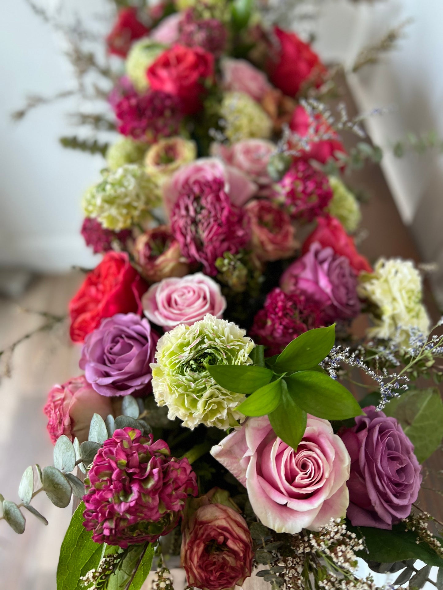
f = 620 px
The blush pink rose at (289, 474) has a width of 76 millimetres.
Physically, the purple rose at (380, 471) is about 69 millimetres in length.
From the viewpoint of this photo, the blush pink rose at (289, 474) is 336 millimetres away.
